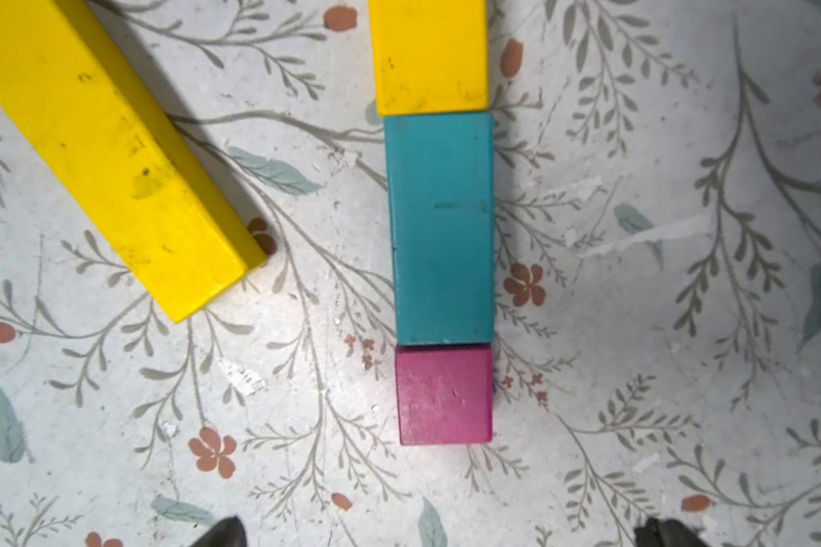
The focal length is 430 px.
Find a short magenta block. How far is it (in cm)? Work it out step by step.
Pixel: (444, 377)
Endpoints: (444, 347), (445, 443)
Apparent span = √((445 - 444)² + (443 - 347)²) = 96 px
True span ≈ 3.0 cm
Distance = focal length · true span / apparent span = 430 · 3.0 / 96 = 13.4 cm
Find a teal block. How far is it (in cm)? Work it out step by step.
Pixel: (441, 148)
Endpoints: (391, 230), (492, 227)
Apparent span = √((492 - 391)² + (230 - 227)²) = 101 px
True span ≈ 2.8 cm
Distance = focal length · true span / apparent span = 430 · 2.8 / 101 = 11.9 cm
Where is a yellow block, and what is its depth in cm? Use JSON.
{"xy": [20, 23], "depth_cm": 10.7}
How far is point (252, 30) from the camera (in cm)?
12.1
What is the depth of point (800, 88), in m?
0.125
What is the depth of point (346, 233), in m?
0.135
